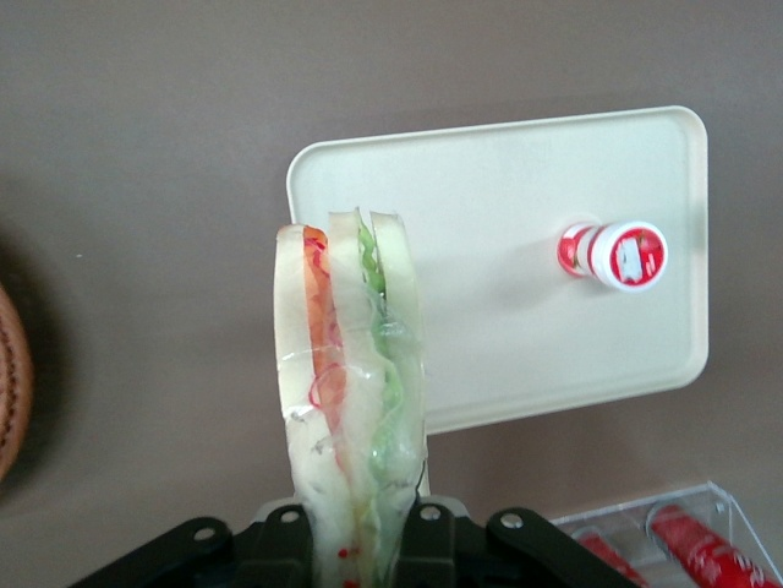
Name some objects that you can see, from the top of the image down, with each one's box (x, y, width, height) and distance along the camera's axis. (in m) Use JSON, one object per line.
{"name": "white tray", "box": [288, 107, 420, 325], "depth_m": 0.416}
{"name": "red and white bottle", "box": [558, 222, 110, 70], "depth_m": 0.355}
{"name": "brown leather object", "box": [0, 287, 33, 193], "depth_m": 0.332}
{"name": "clear plastic container", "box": [552, 483, 230, 105], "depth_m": 0.481}
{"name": "red and white bottle", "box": [646, 503, 136, 85], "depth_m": 0.416}
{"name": "red and white bottle", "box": [571, 527, 79, 61], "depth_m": 0.472}

